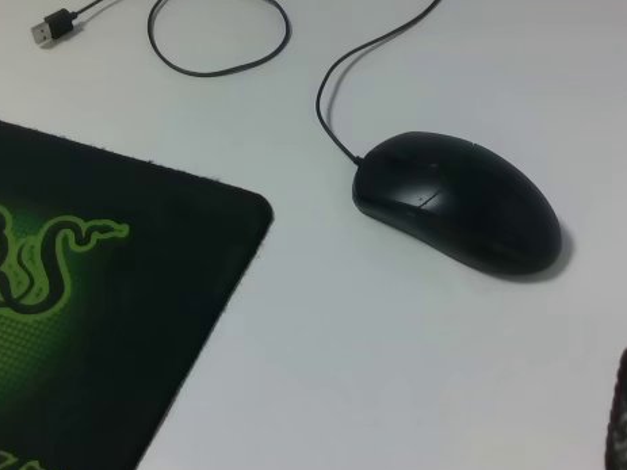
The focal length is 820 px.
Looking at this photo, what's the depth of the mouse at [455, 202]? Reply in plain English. Roughly 42cm.
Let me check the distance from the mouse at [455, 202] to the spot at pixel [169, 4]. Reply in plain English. My estimate is 28cm.
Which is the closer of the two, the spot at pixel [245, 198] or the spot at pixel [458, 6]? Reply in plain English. The spot at pixel [245, 198] is closer.
